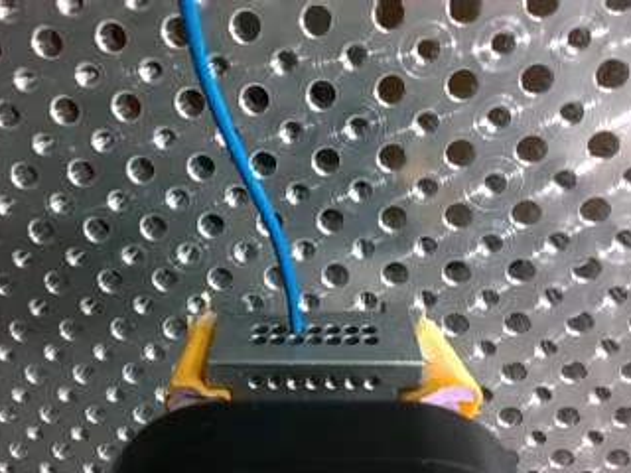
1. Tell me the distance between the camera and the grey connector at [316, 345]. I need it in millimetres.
122 mm
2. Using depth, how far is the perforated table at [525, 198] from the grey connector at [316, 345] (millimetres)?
95 mm
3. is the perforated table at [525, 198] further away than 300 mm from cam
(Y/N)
N
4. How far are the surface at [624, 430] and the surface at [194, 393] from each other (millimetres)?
173 mm
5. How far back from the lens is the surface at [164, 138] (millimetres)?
189 mm
